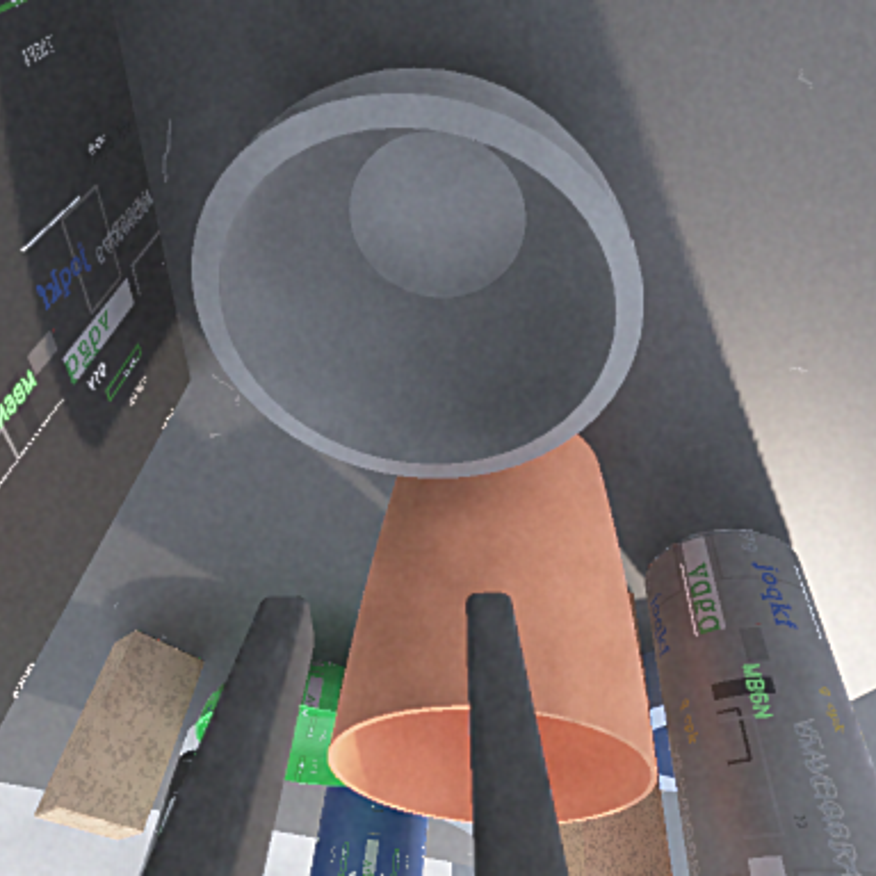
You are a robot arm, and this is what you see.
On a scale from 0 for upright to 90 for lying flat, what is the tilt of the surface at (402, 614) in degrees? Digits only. 1
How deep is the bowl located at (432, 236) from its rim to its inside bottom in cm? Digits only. 4
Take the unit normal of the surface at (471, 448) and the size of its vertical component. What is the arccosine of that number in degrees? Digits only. 87
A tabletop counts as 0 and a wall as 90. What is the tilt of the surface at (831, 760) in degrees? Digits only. 90
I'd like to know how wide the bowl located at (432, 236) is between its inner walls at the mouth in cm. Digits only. 7
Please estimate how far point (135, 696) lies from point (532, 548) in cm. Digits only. 23
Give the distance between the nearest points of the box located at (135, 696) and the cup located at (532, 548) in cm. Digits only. 16
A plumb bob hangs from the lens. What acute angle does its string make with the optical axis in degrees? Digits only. 45
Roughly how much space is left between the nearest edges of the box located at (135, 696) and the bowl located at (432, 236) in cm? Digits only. 21
